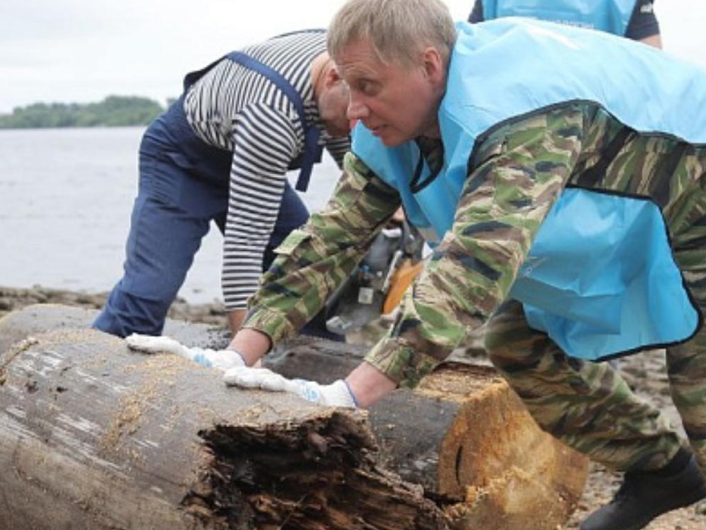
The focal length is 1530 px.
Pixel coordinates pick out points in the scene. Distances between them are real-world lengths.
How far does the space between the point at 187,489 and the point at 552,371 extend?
1.75 meters

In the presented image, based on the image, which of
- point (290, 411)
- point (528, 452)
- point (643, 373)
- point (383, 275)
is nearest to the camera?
point (290, 411)

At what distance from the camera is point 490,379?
5.93 meters

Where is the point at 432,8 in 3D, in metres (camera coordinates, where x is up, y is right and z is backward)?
(0.65, 0.20, -3.93)

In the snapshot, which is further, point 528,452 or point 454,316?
point 528,452

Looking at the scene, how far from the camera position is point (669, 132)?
433 centimetres

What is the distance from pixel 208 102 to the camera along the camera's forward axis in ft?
21.2

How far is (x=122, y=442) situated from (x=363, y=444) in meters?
0.65

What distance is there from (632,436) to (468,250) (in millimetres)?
1868

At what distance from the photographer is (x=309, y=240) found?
14.5 feet

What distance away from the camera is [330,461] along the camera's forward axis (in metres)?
3.63

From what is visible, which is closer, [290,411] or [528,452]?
[290,411]

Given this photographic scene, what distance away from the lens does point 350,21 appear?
3819mm

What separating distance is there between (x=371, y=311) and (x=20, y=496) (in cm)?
304

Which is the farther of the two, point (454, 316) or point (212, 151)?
point (212, 151)

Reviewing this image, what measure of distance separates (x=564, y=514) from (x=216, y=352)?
255 centimetres

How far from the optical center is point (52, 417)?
13.6 feet

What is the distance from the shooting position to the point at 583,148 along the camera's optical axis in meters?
4.07

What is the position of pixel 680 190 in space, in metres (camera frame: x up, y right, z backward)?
(0.22, 0.96, -4.44)

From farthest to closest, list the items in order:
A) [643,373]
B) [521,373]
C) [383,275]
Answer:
[643,373] → [383,275] → [521,373]

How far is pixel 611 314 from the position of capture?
4.55 meters

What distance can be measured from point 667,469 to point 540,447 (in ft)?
2.62

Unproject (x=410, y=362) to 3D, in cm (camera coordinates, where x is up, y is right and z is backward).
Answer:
(-23, 14, -361)
